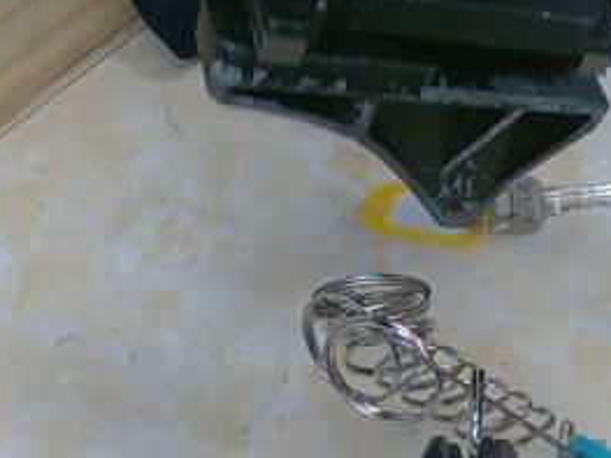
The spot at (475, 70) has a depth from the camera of twenty-two centimetres.
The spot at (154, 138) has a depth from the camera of forty centimetres.
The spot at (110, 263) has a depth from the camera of thirty-seven centimetres.
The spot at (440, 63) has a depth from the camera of twenty-one centimetres.
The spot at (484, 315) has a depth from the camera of thirty-one centimetres.
